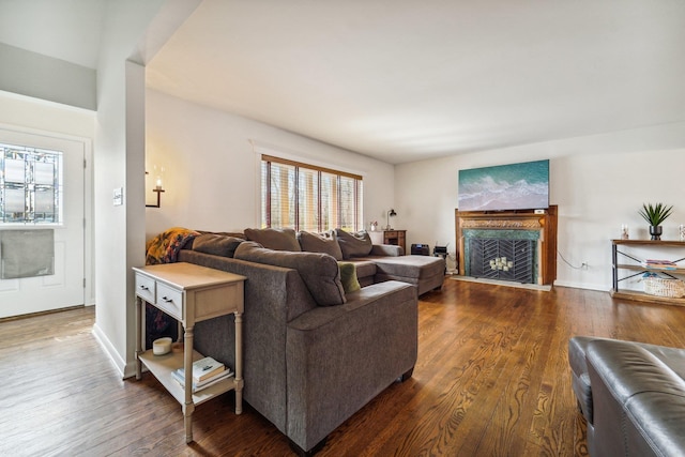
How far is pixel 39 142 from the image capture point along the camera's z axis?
10.4 ft

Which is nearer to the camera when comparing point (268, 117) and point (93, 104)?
point (93, 104)

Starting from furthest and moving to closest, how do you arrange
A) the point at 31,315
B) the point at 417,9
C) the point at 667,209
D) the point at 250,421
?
the point at 667,209, the point at 31,315, the point at 417,9, the point at 250,421

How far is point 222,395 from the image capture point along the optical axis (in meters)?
1.72

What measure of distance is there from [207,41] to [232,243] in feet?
5.04

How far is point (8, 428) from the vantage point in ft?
4.71

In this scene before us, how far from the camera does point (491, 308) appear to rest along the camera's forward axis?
341 cm

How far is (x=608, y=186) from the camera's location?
4.33 metres

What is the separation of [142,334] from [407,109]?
3.42 meters

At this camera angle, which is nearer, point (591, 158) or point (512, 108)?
point (512, 108)

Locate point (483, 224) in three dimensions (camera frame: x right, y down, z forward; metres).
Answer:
(2.59, -0.08, 5.16)

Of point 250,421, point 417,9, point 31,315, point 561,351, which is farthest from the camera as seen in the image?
point 31,315

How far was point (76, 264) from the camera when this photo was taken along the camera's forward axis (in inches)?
136

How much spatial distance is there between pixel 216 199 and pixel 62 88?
1.58 metres

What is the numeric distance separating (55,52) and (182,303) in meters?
2.58

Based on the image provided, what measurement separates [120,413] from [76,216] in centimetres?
302

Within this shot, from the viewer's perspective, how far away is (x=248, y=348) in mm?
1514

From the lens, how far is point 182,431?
142 centimetres

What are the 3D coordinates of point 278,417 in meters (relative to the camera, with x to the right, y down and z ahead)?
(-0.30, 0.91, 1.34)

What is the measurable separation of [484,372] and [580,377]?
74 cm

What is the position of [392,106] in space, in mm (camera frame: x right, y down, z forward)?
(589, -1444, 3312)

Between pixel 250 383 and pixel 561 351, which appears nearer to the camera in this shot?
pixel 250 383

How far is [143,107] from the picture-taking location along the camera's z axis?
6.56ft
